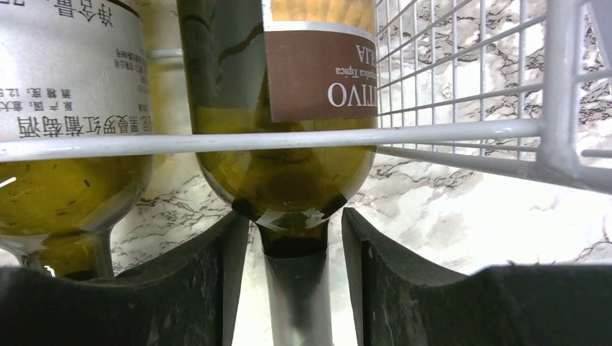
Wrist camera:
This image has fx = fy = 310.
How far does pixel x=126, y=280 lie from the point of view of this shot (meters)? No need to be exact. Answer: 0.07 m
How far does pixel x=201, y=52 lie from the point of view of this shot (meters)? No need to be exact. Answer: 0.09 m
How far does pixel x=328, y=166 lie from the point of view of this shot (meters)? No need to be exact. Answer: 0.09 m
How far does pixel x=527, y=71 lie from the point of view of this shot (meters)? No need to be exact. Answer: 0.19 m
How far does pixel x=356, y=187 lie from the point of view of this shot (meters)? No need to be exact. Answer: 0.11 m
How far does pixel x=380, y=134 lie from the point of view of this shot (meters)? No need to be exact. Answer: 0.07 m
